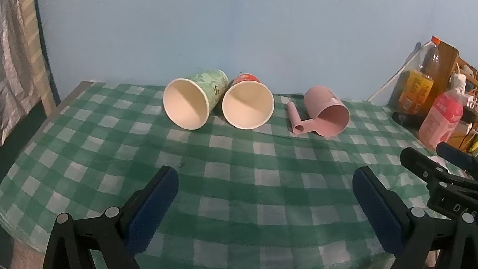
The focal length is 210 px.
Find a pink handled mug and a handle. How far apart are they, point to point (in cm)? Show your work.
Pink handled mug: pixel (315, 101), depth ≈ 39.9 cm
Handle: pixel (300, 126), depth ≈ 39.4 cm
Gap across the image ≈ 5.6 cm
Depth gap = 39.9 - 39.4 = 0.5 cm
Straight-line distance = √(gap across the image² + depth gap²) = √(5.6² + 0.5²) = 5.6 cm
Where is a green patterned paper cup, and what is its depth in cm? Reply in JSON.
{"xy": [190, 98], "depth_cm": 36.3}
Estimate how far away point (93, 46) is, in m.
0.354
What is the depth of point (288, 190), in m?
0.272
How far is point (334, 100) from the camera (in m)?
0.377
